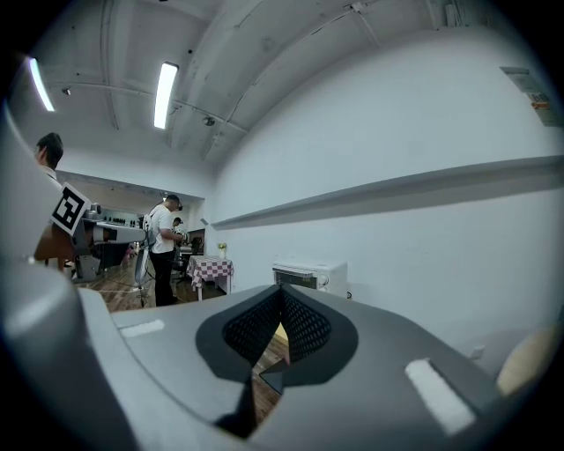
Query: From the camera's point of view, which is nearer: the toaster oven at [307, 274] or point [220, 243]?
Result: toaster oven at [307, 274]
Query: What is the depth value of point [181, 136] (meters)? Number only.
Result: 2.250
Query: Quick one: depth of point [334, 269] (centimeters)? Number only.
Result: 63.6
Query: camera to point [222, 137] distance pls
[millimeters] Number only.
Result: 2345
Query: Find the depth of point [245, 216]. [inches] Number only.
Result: 74.1
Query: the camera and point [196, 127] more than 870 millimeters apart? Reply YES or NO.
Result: YES
